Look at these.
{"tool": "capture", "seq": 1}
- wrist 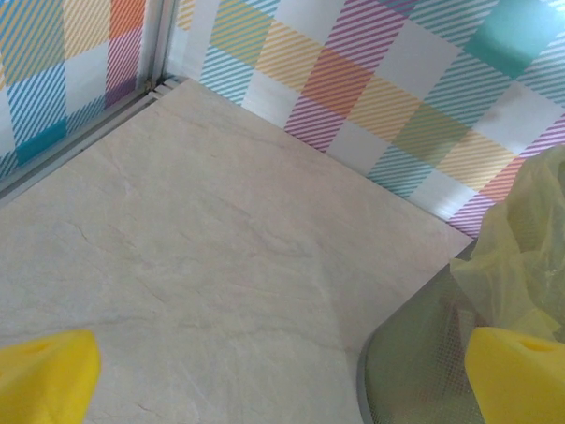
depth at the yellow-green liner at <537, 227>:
0.227 m
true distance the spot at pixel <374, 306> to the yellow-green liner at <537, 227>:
0.286 m
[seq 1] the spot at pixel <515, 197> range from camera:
0.269 m
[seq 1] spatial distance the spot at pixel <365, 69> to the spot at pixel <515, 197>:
0.363 m
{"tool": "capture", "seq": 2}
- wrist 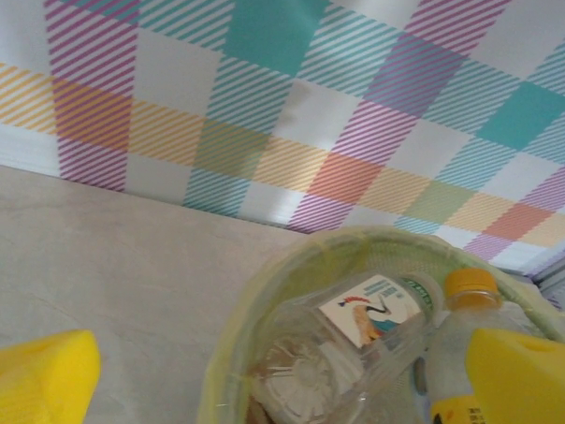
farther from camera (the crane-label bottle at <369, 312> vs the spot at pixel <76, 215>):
The spot at pixel <76, 215>
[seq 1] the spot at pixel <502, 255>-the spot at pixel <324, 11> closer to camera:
The spot at pixel <502, 255>
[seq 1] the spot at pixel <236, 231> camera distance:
0.478 m
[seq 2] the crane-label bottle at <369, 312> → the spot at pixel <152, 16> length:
0.351 m
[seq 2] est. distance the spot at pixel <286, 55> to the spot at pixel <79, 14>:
0.213 m
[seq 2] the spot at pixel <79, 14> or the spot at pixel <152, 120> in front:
The spot at pixel <79, 14>
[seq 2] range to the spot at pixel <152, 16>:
0.365 m
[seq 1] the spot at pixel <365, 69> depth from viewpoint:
0.563 m
